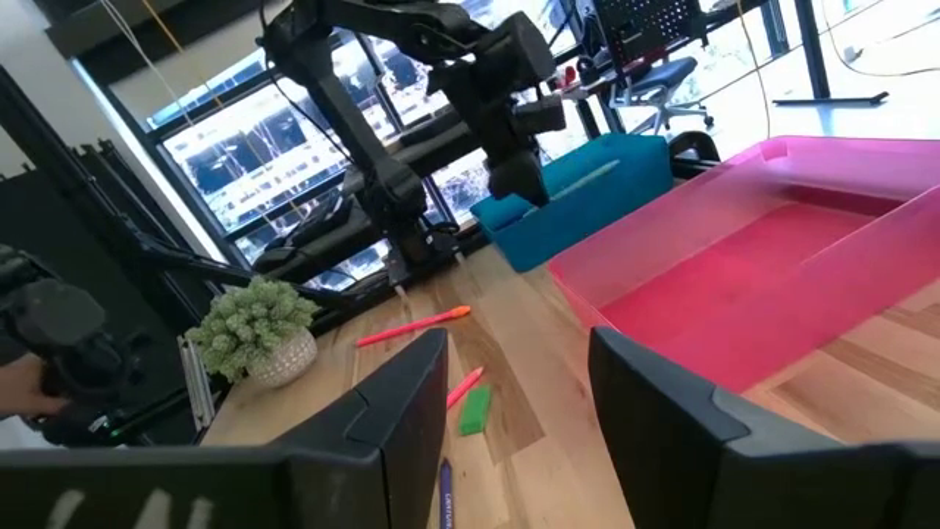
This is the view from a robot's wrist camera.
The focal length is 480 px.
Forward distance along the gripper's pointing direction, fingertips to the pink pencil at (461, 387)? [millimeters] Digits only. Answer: 289
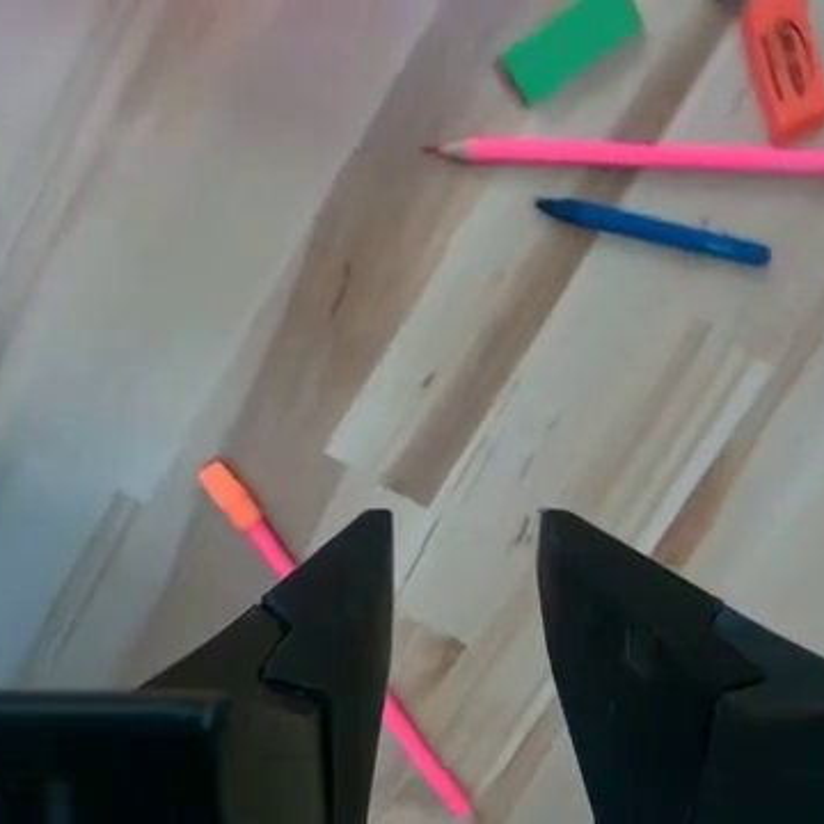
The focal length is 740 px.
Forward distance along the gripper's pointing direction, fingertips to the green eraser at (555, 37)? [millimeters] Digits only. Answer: 174
